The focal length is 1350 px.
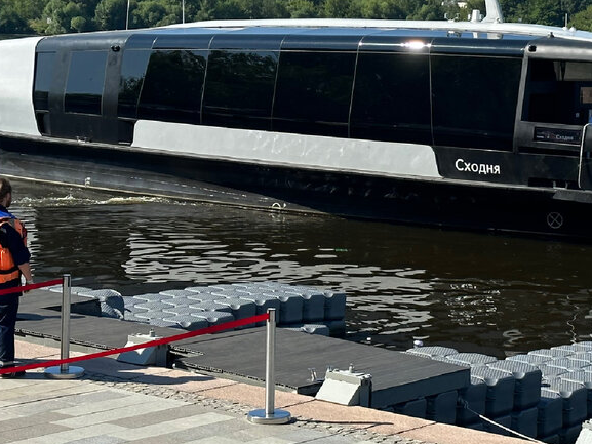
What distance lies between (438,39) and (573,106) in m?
2.77

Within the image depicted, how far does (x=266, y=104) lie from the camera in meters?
27.0

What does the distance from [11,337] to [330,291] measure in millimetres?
5754

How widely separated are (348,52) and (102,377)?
14826 mm

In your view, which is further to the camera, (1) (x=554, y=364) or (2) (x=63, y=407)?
(1) (x=554, y=364)

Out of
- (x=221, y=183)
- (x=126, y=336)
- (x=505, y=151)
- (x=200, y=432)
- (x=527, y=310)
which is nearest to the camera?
(x=200, y=432)

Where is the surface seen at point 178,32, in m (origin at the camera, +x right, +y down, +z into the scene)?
(-2.56, -4.12, 29.27)

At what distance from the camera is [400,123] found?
81.6ft

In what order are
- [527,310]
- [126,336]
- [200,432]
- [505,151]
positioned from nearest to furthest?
[200,432] → [126,336] → [527,310] → [505,151]

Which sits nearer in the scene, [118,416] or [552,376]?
[118,416]

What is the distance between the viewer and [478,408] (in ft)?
40.4

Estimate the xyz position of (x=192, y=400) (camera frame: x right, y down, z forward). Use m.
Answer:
(-0.84, 1.45, 11.11)

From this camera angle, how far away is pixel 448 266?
2275 cm

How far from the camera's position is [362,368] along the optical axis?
12.2 metres

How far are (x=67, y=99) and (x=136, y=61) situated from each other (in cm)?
221

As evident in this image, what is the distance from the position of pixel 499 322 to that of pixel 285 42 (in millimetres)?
9746

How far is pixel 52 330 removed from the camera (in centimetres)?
1362

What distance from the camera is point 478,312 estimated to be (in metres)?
19.5

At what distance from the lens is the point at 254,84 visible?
2728cm

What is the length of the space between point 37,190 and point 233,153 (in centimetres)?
564

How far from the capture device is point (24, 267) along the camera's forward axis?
38.5 feet

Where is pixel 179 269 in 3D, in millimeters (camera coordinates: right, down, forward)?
(-1897, 762, 22175)

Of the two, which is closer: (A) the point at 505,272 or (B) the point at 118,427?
(B) the point at 118,427
